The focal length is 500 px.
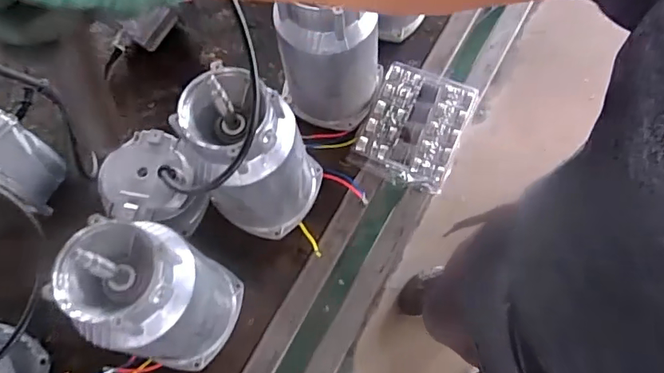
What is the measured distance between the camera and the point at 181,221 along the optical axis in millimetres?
663

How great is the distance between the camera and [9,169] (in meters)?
0.58

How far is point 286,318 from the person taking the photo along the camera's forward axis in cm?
62.9

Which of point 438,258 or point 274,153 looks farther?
point 438,258

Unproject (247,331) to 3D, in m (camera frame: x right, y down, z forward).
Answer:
(-0.105, 0.181, 0.622)

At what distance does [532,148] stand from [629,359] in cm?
145.7

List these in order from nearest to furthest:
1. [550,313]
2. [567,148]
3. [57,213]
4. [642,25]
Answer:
[642,25] → [550,313] → [57,213] → [567,148]

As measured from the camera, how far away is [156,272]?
1.442ft

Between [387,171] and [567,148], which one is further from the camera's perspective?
[567,148]

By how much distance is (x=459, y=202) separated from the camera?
1452mm

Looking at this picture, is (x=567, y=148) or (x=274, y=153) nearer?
(x=274, y=153)

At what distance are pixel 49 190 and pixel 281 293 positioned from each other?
322 millimetres

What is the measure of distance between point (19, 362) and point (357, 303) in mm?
403

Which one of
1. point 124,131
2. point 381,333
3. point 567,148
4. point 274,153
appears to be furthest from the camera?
point 567,148

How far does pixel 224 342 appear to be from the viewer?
0.61 meters

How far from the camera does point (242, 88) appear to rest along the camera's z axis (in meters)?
0.51

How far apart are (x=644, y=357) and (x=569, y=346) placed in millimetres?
79

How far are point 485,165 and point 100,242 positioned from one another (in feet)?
4.50

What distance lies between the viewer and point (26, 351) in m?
0.61

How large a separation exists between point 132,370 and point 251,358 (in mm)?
137

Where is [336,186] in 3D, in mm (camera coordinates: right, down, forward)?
(6, 1, 671)

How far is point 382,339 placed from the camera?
1.37 meters

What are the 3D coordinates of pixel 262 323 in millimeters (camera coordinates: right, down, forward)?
(-86, 172, 625)
